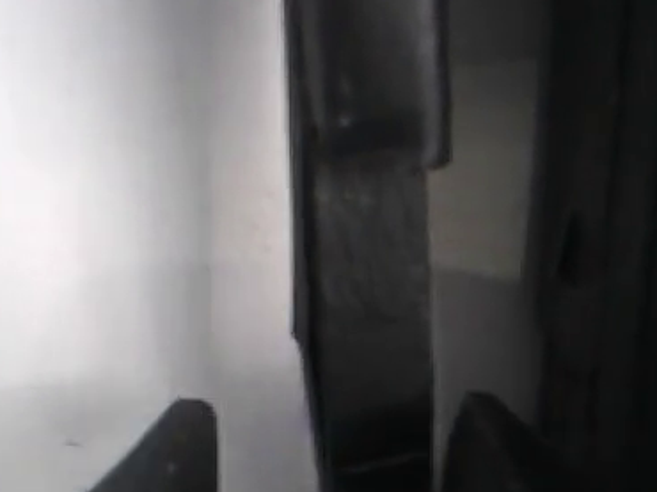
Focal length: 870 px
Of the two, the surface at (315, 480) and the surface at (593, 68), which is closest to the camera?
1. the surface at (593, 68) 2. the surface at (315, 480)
1. the surface at (593, 68)

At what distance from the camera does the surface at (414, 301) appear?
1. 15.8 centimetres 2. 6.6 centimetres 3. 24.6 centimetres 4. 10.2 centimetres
4. 10.2 centimetres

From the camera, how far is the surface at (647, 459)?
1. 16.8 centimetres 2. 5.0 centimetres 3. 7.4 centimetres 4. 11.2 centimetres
4. 11.2 centimetres

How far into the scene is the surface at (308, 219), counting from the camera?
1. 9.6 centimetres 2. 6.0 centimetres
1. 9.6 centimetres

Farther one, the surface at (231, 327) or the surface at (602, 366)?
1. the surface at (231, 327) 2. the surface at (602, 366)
1. the surface at (231, 327)

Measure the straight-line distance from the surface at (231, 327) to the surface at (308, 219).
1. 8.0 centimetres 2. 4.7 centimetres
2. 4.7 centimetres

